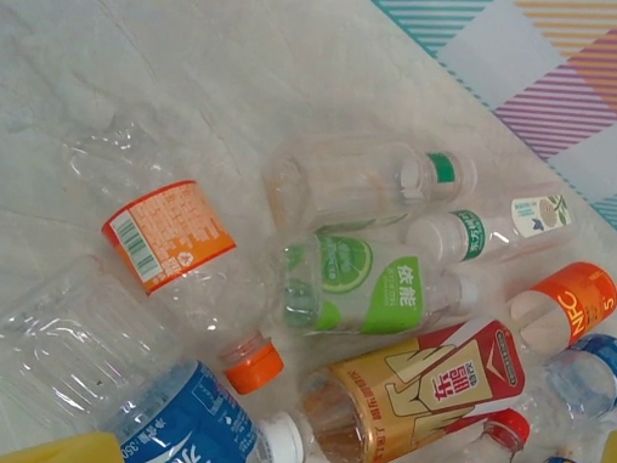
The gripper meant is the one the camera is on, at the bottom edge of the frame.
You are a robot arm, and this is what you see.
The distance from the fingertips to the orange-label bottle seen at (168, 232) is 170 mm.
